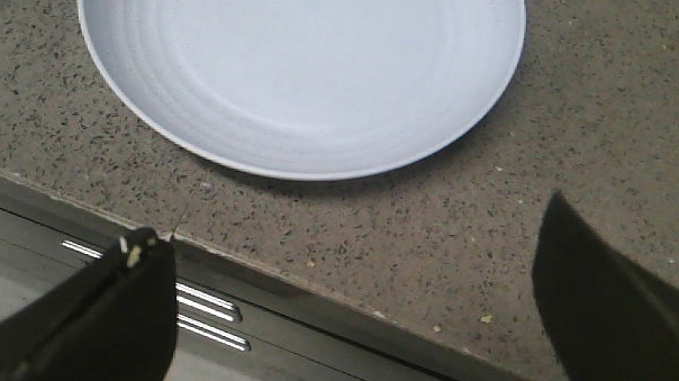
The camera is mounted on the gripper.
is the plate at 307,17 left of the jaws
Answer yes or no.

Yes

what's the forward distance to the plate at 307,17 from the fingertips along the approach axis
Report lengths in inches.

8.2 inches

